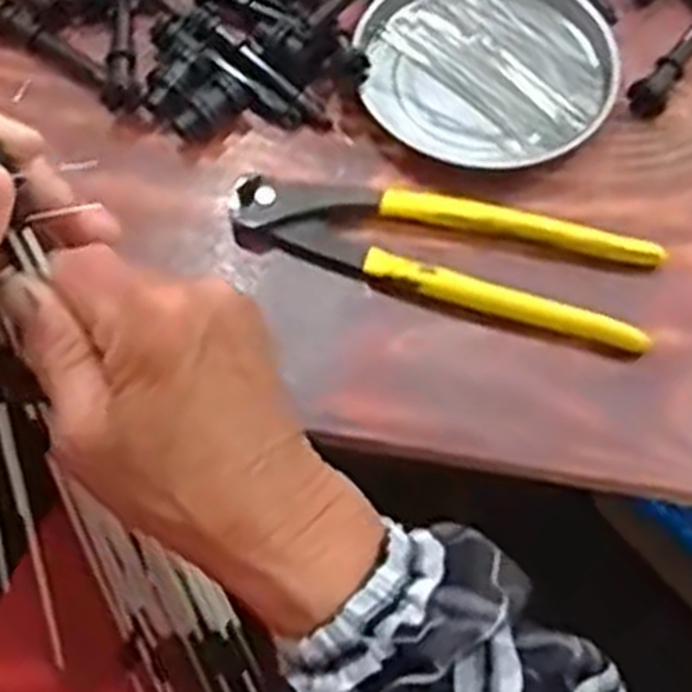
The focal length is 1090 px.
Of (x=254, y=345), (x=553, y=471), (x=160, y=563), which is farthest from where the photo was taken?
(x=160, y=563)

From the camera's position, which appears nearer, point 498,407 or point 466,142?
point 498,407

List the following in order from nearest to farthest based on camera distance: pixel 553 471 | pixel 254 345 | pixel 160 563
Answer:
pixel 254 345 → pixel 553 471 → pixel 160 563

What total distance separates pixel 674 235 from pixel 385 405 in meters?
0.17

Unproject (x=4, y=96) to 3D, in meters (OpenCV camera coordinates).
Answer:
(-0.182, -0.133, 0.571)

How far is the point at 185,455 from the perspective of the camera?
319 millimetres

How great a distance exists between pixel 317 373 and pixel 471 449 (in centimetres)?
7.8

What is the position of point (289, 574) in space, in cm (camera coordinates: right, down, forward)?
(-1.7, 6.8, 32.9)

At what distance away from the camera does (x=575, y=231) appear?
524 millimetres

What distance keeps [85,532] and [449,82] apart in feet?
0.96

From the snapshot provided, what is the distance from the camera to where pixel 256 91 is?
1.808ft

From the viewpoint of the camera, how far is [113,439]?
32.2 centimetres

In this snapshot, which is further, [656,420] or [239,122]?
[239,122]

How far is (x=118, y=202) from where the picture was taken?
1.785ft

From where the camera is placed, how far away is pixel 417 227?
52.8 cm

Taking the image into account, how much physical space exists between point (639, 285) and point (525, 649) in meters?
0.23

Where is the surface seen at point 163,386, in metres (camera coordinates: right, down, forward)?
(-0.053, 0.012, 0.318)

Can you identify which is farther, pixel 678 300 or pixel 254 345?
pixel 678 300

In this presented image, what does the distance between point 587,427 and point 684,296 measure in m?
0.08

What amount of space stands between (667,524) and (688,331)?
2.171ft

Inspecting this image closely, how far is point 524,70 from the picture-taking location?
1.873 feet

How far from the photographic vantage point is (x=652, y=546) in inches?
44.99

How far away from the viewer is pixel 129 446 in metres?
0.32
